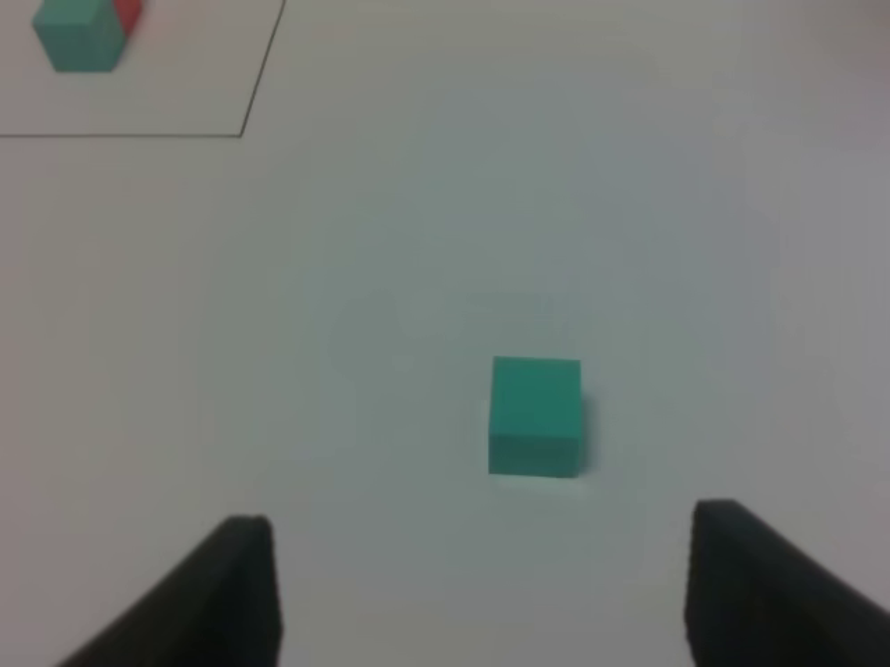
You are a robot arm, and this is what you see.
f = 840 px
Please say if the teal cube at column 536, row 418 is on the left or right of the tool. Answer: Right
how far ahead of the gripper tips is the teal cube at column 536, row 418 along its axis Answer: About 8.9 inches
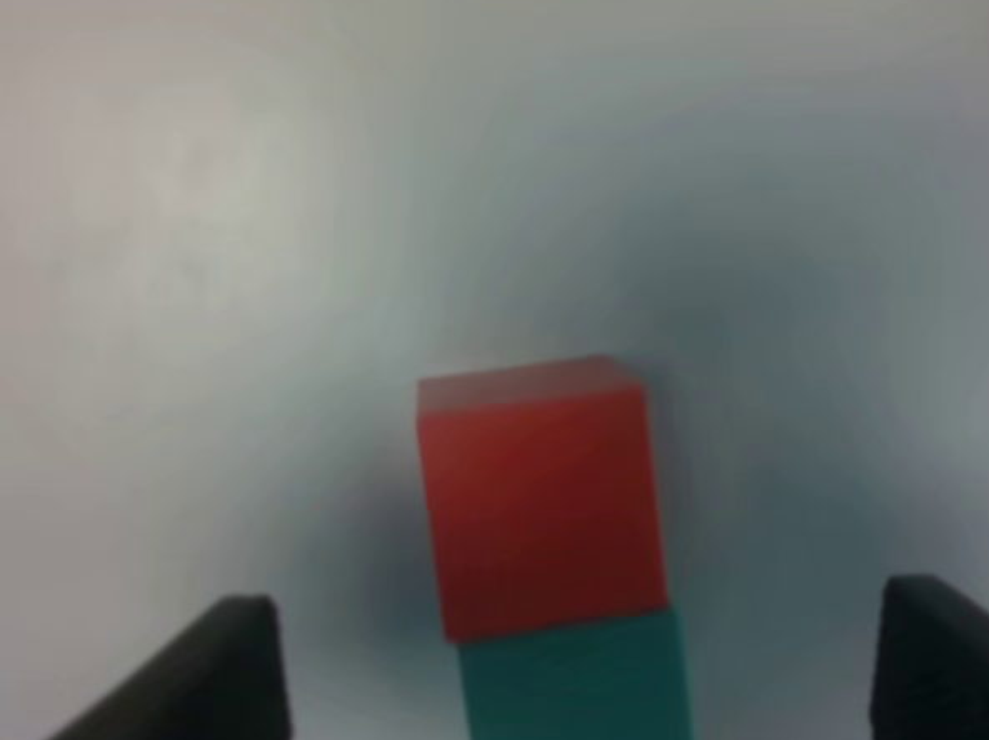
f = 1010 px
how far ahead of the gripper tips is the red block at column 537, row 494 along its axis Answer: About 2.4 inches
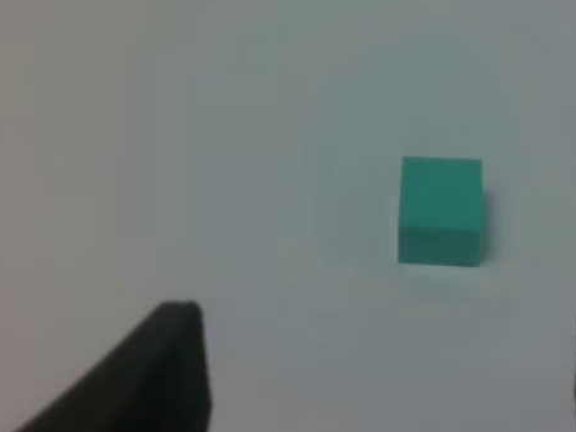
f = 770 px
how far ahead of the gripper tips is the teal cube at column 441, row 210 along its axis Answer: About 8.9 inches
